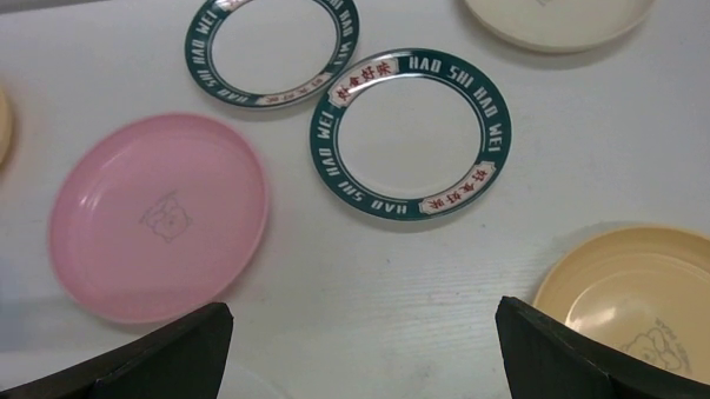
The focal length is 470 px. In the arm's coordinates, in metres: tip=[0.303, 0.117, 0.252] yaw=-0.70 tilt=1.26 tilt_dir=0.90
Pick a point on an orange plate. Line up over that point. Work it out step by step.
Orange plate: pixel (659, 306)
Spot straight below the gripper: (401, 386)
Gap right in the image ≈ 0.205 m
Gap up in the image ≈ 0.055 m
Image right, in the arm's axes = (cos(yaw), sin(yaw)) = (cos(-0.70), sin(-0.70)) = (0.765, -0.644)
Image up, in the arm's axes = (-sin(yaw), cos(yaw)) = (0.644, 0.765)
Move = gap right × image right + gap up × image up = 0.205 × (0.765, -0.644) + 0.055 × (0.644, 0.765) = (0.192, -0.090) m
New position = tip + move = (0.303, 0.117) + (0.192, -0.090) = (0.495, 0.027) m
Length of the move = √(0.192² + (-0.090)²) = 0.212 m
Lined up to begin with (within 0.02 m)? 0.212 ≥ 0.02, so no
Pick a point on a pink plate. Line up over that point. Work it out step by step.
Pink plate: pixel (159, 217)
Spot straight below the gripper: (401, 386)
Gap right in the image ≈ -0.214 m
Gap up in the image ≈ 0.150 m
Image right, in the arm's axes = (cos(yaw), sin(yaw)) = (cos(-0.70), sin(-0.70)) = (0.765, -0.644)
Image up, in the arm's axes = (-sin(yaw), cos(yaw)) = (0.644, 0.765)
Move = gap right × image right + gap up × image up = -0.214 × (0.765, -0.644) + 0.150 × (0.644, 0.765) = (-0.067, 0.253) m
New position = tip + move = (0.303, 0.117) + (-0.067, 0.253) = (0.236, 0.370) m
Length of the move = √((-0.067)² + 0.253²) = 0.262 m
Lined up to begin with (within 0.02 m)? 0.262 ≥ 0.02, so no
